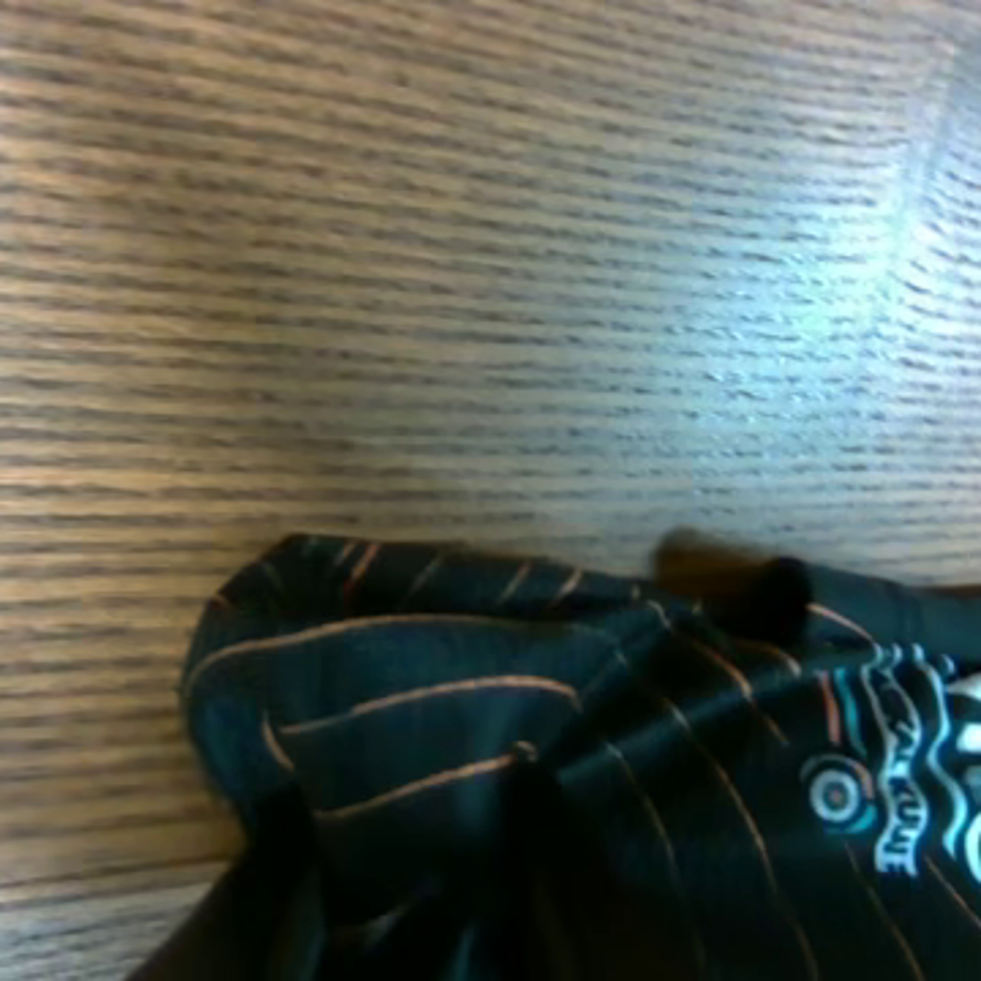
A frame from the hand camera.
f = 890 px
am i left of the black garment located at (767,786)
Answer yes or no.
yes

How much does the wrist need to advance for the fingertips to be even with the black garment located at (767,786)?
0.006 metres

